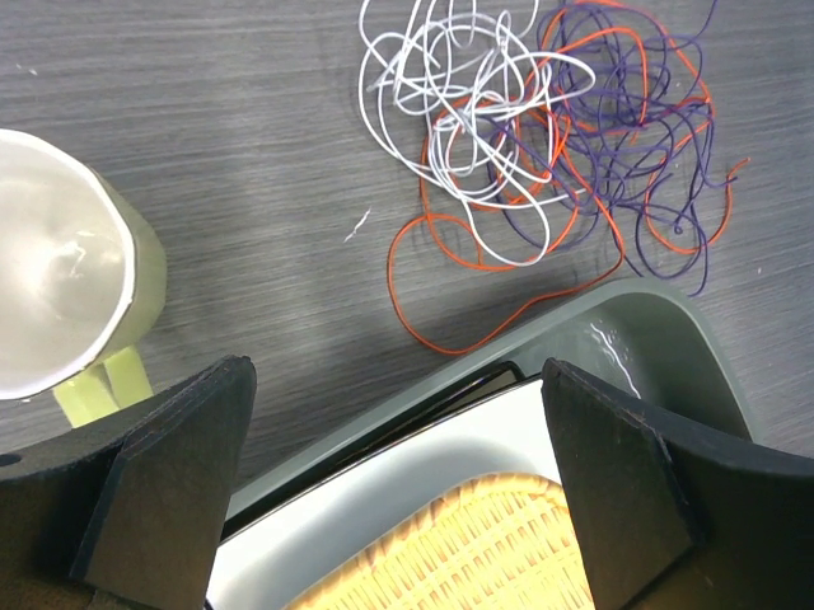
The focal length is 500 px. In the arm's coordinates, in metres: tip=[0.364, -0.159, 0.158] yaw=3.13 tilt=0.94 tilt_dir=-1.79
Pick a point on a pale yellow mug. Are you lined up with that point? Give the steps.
Pale yellow mug: at (83, 261)
Where the gripper would land, going straight down: (331, 348)
Gap right in the image ≈ -0.124 m
Gap up in the image ≈ 0.046 m
Image right, in the arm's axes = (cos(yaw), sin(yaw)) = (cos(3.13), sin(3.13)) = (-1.000, 0.012)
Image up, in the arm's axes = (-sin(yaw), cos(yaw)) = (-0.012, -1.000)
Move = gap right * image right + gap up * image up = -0.124 * (-1.000, 0.012) + 0.046 * (-0.012, -1.000) = (0.123, -0.047) m
New position = tip + move = (0.364, -0.159) + (0.123, -0.047) = (0.487, -0.206) m
Distance to move = sqrt(0.123^2 + (-0.047)^2) = 0.132 m
Lined up (within 0.02 m)? 0.132 >= 0.02, so no
